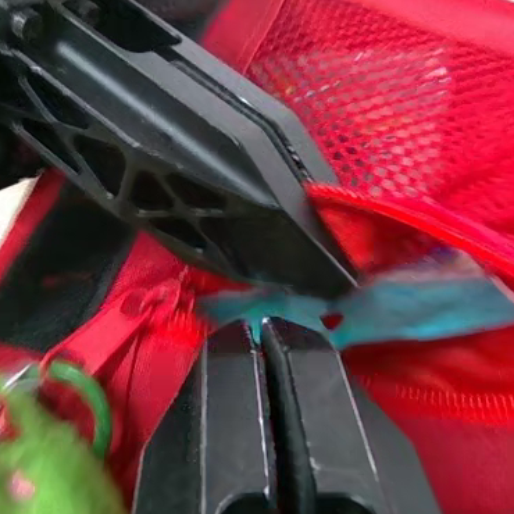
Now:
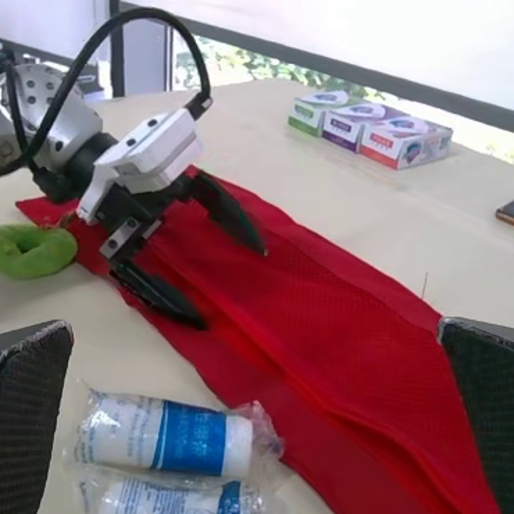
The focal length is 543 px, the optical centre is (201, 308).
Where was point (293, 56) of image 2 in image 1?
out of view
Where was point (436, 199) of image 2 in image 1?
out of view
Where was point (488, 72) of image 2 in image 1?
out of view
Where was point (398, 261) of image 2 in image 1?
out of view
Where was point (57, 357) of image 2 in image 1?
on the gripper
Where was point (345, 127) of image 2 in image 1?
out of view
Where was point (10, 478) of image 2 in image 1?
on the gripper
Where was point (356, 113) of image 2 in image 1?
out of view
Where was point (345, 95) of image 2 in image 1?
out of view
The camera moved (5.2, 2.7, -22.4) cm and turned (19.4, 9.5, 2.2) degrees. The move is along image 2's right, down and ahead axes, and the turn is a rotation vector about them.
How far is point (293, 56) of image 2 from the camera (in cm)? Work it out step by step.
Same point in image 1: out of view, so can't triangulate
Depth ≈ 95.5 cm
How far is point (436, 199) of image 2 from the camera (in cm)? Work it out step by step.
Same point in image 1: out of view, so can't triangulate
Depth ≈ 53.6 cm
